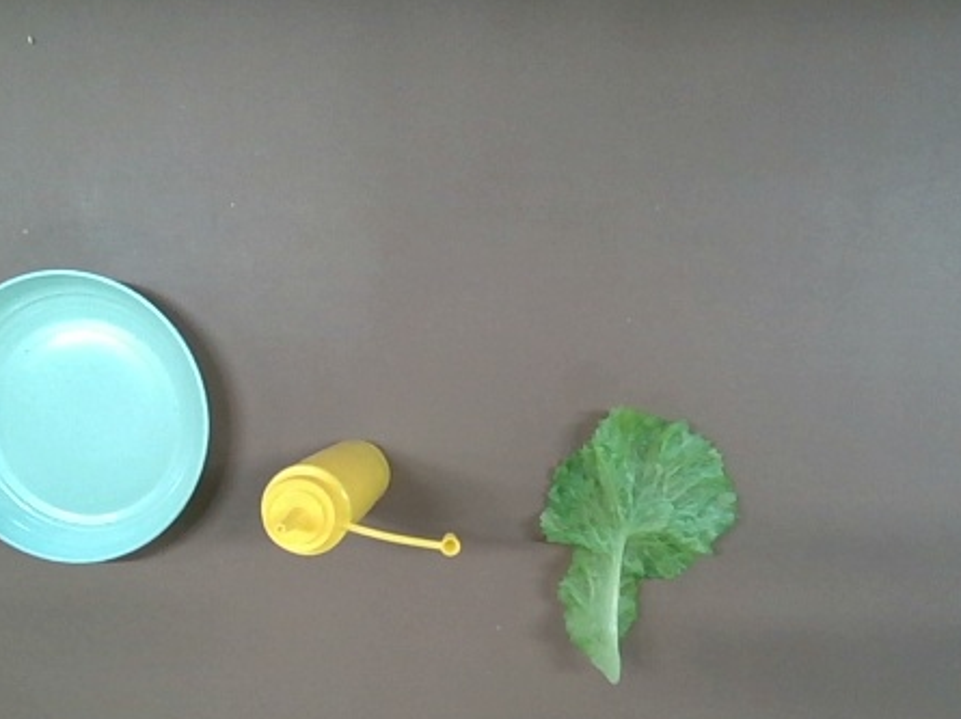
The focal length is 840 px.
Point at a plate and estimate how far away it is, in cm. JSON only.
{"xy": [70, 417], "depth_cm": 58.0}
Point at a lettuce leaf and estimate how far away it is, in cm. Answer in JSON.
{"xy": [640, 502], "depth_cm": 53.7}
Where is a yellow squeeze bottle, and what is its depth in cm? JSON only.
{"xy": [320, 497], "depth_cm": 42.2}
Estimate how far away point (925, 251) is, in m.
0.52
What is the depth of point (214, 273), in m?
0.56
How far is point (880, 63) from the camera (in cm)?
50.7
